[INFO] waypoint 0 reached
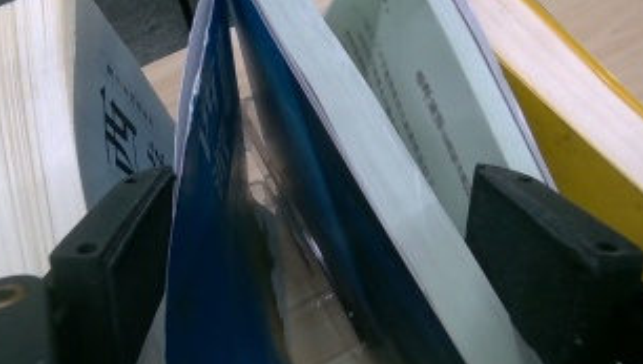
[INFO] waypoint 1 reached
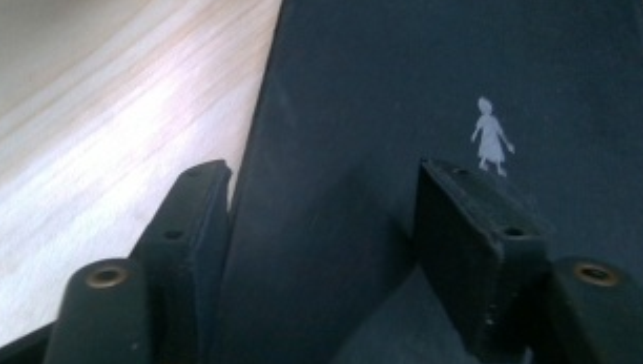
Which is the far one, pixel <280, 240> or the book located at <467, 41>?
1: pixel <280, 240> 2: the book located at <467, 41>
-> 2
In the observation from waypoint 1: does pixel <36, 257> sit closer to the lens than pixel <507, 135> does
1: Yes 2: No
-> 1
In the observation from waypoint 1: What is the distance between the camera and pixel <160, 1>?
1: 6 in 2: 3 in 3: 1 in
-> 1
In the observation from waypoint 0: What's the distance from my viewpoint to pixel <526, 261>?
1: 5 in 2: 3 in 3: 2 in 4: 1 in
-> 2
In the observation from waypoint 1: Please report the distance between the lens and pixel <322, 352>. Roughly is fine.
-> 4 in
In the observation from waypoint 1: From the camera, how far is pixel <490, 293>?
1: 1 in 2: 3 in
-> 2
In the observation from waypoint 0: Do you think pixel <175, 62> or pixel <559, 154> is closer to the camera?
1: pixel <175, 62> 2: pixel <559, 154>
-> 2
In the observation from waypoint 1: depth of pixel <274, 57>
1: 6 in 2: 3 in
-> 1
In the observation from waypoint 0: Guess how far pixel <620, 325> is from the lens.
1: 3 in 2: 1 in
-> 1
